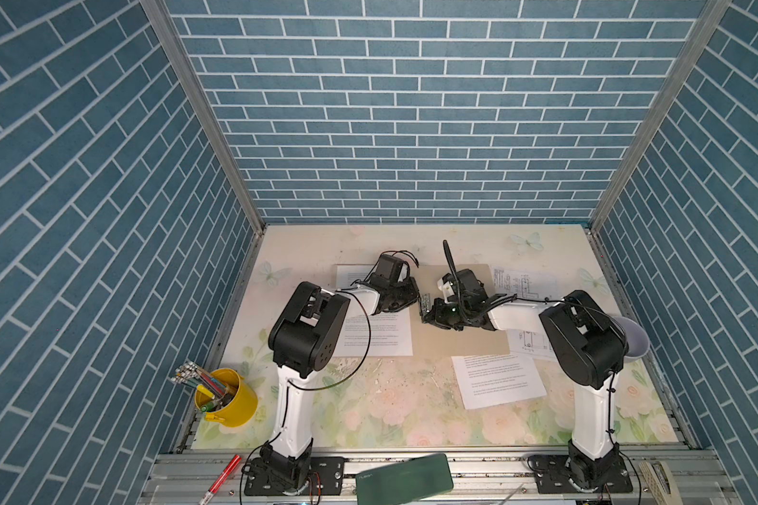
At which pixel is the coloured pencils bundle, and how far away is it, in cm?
(210, 392), 75.6 cm
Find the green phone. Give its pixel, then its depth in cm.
(421, 477), 73.6 cm
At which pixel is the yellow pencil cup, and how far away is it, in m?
(224, 398), 0.732 m
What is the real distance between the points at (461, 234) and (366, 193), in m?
0.357
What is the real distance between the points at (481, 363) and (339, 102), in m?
0.785
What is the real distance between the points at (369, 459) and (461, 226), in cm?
76.9
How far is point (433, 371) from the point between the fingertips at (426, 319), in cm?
14.6
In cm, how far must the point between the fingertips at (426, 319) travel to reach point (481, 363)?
18.6
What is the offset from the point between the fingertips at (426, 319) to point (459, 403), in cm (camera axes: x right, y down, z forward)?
7.3, 17.8, -13.8
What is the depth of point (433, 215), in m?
1.249
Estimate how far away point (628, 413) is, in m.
0.843
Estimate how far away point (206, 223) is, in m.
0.969
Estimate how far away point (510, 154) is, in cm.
106.6
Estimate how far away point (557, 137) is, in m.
1.027
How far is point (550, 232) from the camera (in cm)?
124.4
